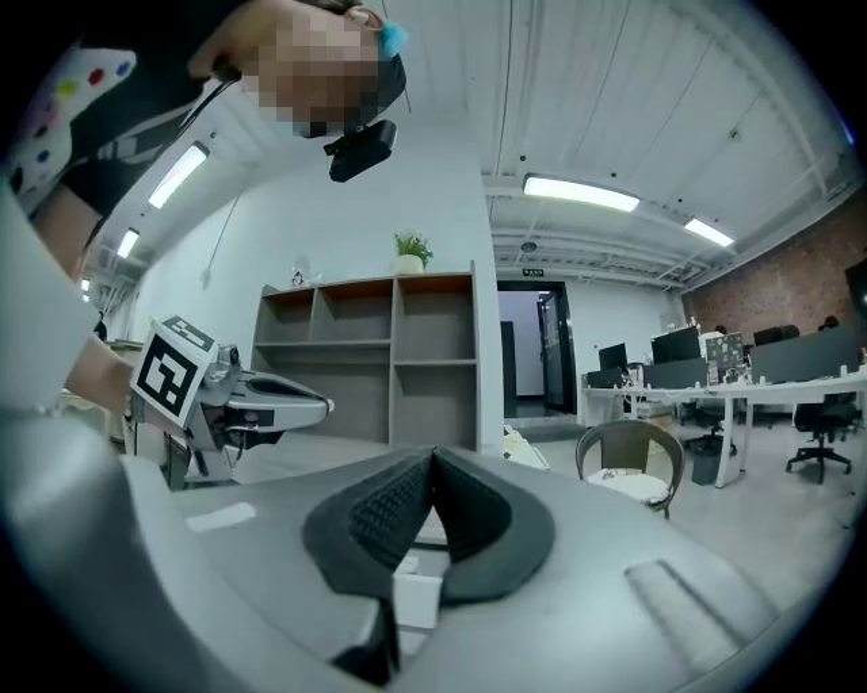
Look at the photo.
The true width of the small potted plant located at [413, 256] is 5 inches.
